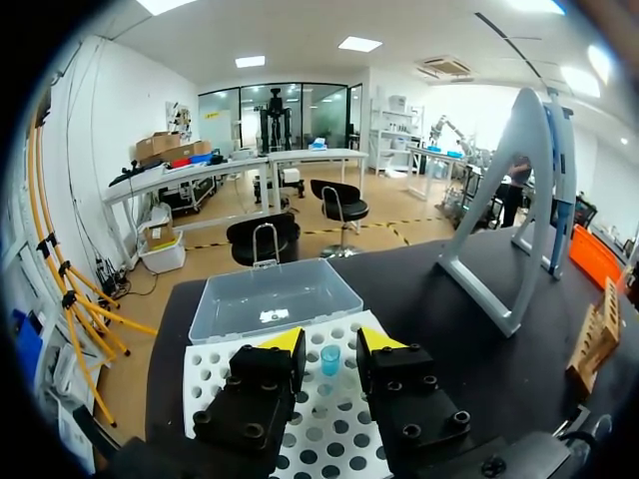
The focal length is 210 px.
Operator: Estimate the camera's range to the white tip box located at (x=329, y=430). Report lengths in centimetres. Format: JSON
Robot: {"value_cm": 7.2}
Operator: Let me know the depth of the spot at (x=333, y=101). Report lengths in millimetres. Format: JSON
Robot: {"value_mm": 4641}
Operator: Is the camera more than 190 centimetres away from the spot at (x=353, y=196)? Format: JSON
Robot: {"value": false}
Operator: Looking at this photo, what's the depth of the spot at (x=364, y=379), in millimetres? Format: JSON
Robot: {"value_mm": 81}
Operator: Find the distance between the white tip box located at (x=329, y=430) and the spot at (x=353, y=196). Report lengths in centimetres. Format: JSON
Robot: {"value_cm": 114.9}
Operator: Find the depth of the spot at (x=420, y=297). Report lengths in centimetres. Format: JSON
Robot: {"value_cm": 23.8}
